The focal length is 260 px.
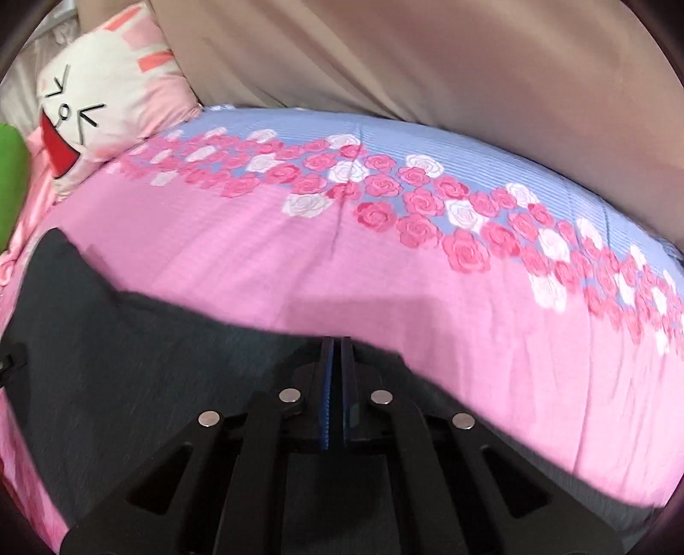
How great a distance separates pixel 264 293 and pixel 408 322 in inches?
3.36

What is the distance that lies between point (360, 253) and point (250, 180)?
135 mm

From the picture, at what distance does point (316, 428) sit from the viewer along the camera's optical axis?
0.208 ft

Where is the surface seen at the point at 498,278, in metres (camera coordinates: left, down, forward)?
(-0.109, 0.001, 0.158)

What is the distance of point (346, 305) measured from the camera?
148 millimetres

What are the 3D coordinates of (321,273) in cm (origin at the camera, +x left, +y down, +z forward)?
(1.2, -0.3, 16.1)

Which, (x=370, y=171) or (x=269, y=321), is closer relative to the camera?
(x=269, y=321)

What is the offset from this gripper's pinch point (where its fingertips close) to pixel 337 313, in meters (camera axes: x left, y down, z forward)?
(0.003, -0.017, 0.016)

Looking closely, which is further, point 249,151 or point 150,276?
point 249,151

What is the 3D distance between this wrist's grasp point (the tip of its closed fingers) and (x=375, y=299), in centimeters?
3.7

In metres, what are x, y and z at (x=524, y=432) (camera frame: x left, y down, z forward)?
(-0.101, 0.085, 0.098)

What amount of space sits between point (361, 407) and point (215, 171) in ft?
0.87

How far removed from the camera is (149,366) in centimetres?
11.3

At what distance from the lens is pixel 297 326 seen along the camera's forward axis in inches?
5.54

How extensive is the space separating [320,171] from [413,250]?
0.12 m

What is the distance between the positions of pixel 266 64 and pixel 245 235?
0.29 meters

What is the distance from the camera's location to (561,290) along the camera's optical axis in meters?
0.15

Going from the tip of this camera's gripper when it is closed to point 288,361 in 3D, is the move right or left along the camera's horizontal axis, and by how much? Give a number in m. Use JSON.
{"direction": "left", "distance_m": 0.027}

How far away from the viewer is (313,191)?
8.22 inches

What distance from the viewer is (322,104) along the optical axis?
12.31 inches

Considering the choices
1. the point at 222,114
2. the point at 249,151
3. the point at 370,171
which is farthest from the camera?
the point at 222,114

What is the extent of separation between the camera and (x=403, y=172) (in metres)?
0.23

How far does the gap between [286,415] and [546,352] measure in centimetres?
15.9

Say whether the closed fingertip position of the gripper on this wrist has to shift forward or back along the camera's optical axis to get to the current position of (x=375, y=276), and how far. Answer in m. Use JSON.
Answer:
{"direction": "forward", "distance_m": 0.030}

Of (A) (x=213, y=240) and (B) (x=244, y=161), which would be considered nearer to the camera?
(A) (x=213, y=240)

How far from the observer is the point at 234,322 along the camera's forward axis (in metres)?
0.14

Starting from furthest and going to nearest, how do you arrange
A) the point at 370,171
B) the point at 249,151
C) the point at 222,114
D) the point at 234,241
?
the point at 222,114 > the point at 249,151 > the point at 370,171 > the point at 234,241
